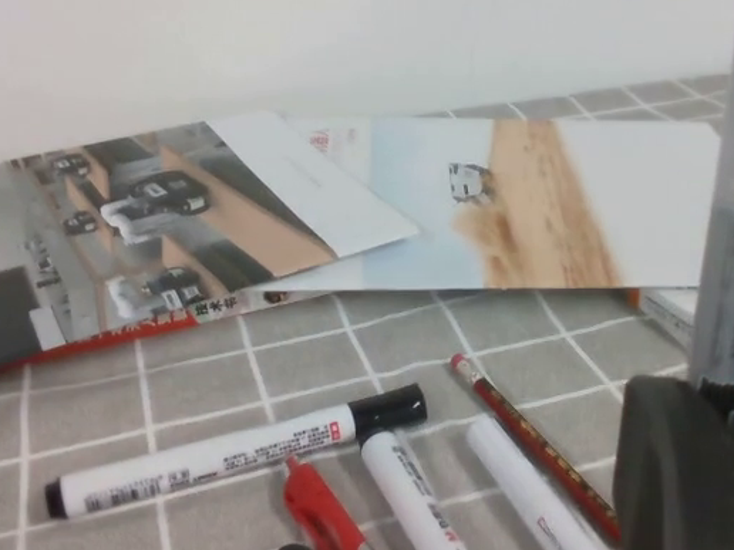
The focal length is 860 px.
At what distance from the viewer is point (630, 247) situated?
17.05 inches

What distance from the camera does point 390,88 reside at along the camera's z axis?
616 mm

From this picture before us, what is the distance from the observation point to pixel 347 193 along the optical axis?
480 millimetres

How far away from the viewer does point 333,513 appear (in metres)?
0.304

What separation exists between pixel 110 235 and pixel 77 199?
52 millimetres

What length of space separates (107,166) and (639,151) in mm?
325

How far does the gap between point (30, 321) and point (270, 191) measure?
15.3 centimetres

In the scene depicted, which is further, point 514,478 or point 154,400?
point 154,400

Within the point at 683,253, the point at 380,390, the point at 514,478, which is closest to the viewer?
the point at 514,478

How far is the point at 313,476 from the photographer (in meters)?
0.319

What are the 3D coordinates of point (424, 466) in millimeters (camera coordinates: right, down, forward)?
(22, 74, 334)

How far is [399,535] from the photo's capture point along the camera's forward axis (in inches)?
12.02

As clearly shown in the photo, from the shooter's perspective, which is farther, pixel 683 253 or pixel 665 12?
pixel 665 12

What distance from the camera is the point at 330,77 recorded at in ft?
1.963

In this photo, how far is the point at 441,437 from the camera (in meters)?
0.348

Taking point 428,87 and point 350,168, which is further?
point 428,87

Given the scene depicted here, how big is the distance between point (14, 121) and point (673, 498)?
1.815 feet

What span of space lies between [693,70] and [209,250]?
0.442 m

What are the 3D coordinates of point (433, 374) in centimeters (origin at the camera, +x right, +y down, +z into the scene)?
(2.9, 4.4, 38.1)

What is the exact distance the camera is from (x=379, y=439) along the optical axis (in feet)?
1.071

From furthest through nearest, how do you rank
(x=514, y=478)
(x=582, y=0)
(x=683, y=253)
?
(x=582, y=0), (x=683, y=253), (x=514, y=478)

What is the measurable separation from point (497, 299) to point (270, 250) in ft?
0.377

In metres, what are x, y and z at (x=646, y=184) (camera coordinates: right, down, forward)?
(0.161, -0.052, 0.494)
